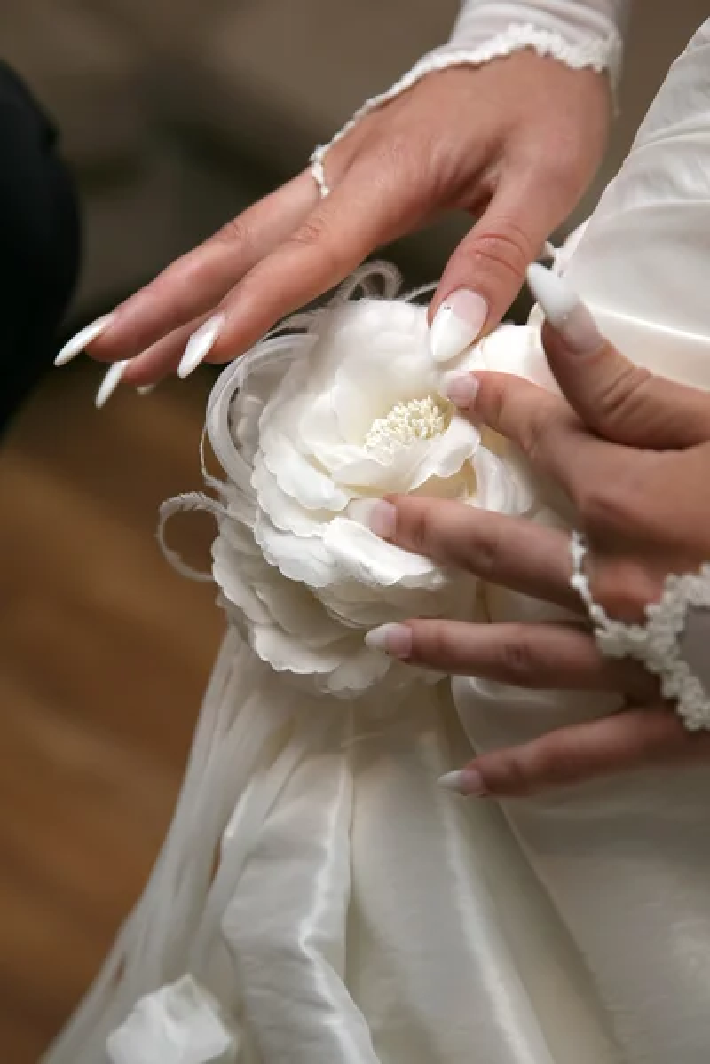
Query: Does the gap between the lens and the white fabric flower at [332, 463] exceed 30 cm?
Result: Yes
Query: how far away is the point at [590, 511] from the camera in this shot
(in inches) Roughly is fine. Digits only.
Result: 19
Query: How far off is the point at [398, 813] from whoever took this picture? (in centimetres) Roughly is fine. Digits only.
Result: 55
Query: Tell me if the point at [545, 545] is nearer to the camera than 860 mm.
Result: Yes
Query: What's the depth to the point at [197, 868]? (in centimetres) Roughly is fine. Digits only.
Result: 59
